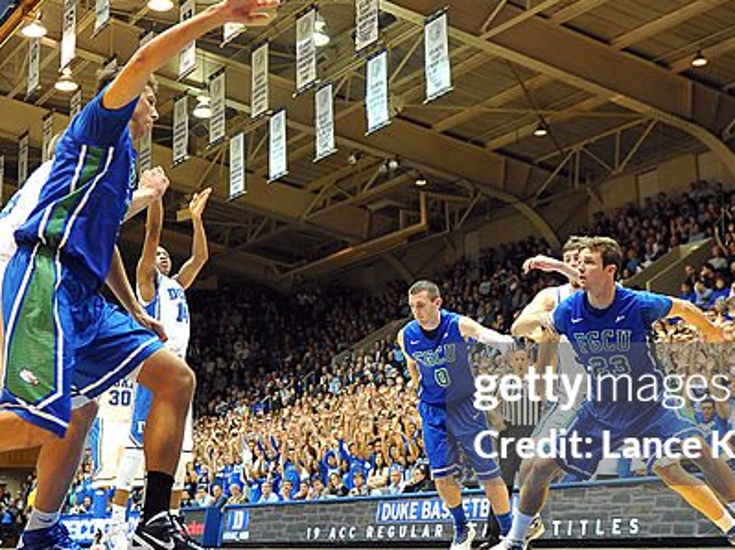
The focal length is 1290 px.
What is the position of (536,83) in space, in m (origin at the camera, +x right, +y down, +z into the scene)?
(2.87, -3.28, 22.06)

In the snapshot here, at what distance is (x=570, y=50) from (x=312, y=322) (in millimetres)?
14394

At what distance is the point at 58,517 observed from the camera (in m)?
4.40

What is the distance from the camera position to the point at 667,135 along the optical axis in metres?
24.2

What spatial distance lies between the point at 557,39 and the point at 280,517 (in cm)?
836

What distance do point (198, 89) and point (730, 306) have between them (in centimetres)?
942

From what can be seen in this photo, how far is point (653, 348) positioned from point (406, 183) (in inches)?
840

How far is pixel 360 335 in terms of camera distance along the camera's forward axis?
28683 millimetres

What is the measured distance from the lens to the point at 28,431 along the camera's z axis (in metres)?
3.85

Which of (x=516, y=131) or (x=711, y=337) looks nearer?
(x=711, y=337)

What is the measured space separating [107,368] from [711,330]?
111 inches

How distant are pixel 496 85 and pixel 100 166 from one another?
18.9 m

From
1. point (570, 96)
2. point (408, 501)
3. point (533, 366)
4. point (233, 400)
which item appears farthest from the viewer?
point (233, 400)

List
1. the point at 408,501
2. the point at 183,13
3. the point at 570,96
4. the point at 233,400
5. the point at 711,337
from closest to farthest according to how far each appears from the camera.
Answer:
the point at 711,337
the point at 408,501
the point at 183,13
the point at 570,96
the point at 233,400

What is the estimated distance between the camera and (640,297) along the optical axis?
6.01 metres

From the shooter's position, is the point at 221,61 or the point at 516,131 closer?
the point at 221,61

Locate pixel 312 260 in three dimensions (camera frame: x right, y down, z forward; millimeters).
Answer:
(-1468, -400, 33710)

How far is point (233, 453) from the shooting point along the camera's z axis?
53.6ft

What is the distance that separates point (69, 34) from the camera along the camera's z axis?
15.6 metres

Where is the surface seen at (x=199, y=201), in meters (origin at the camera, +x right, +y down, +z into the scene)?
(-0.72, -0.32, 5.43)

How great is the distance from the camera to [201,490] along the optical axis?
16.7 m

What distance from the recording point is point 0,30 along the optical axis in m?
7.68

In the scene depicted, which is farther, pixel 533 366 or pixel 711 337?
pixel 533 366
